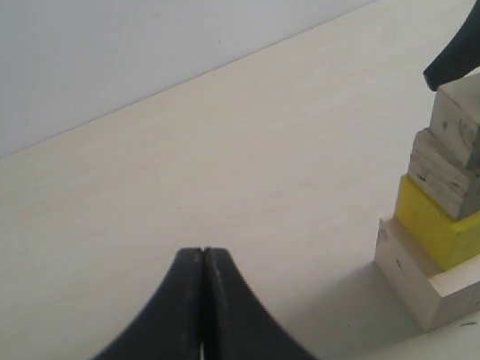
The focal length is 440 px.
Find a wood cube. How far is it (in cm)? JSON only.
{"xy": [459, 124], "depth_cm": 27.0}
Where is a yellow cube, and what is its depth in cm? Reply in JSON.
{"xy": [450, 241], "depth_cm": 32.4}
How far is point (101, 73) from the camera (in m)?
0.647
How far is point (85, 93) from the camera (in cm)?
66.1
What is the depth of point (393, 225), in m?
0.386
